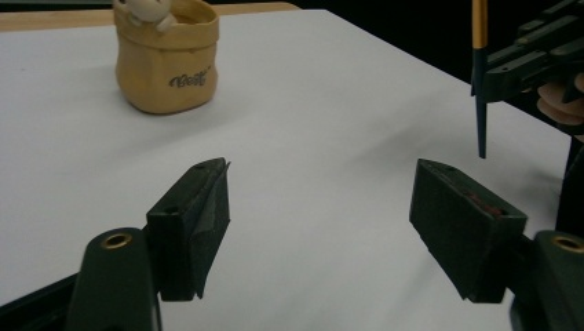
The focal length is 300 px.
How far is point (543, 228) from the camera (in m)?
0.274
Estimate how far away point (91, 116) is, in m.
0.238
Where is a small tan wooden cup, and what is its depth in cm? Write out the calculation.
Pixel: (164, 68)
Edge pixels: (117, 58), (213, 56)
Apparent size = √((213 − 117)² + (58 − 56)²) = 96 px
Physical size ≈ 7.5 cm
Depth = focal length × physical size / apparent size = 300 × 7.5 / 96 = 23.4 cm
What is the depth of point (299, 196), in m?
0.229
